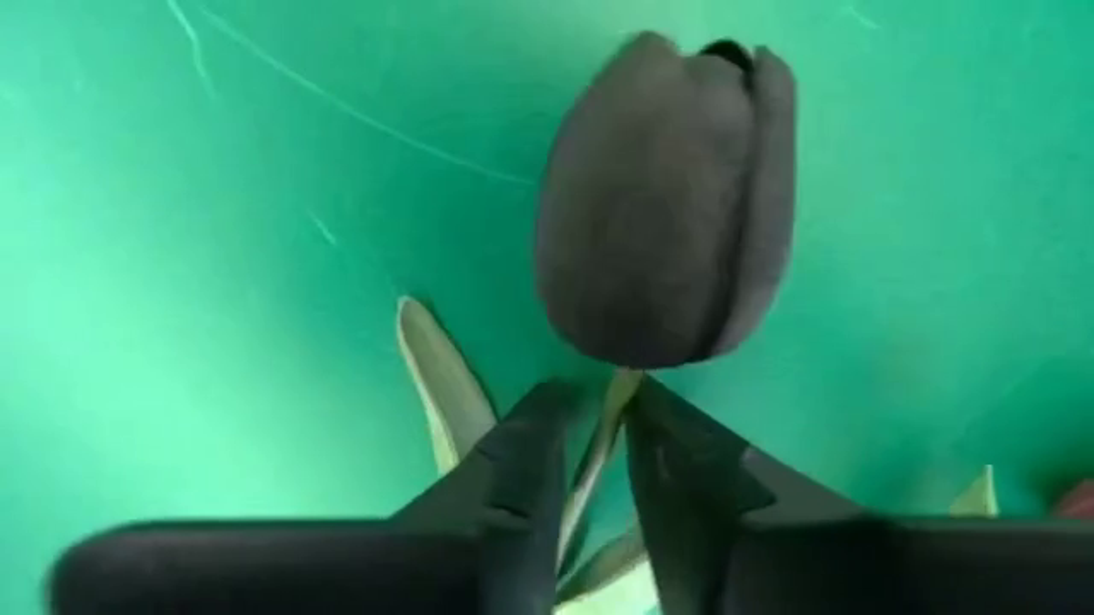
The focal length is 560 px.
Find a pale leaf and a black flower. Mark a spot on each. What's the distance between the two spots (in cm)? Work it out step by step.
Pale leaf: pixel (441, 376), depth ≈ 9.3 cm
Black flower: pixel (667, 202), depth ≈ 7.3 cm
Offset in the image plane ≈ 4.2 cm
Depth offset = 9.3 - 7.3 = 2.0 cm
Straight-line distance = √(offset in the image plane² + depth offset²) = √(4.2² + 2.0²) = 4.7 cm
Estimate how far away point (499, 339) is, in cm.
9.6
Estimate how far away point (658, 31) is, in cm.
8.3
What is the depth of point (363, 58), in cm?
8.3
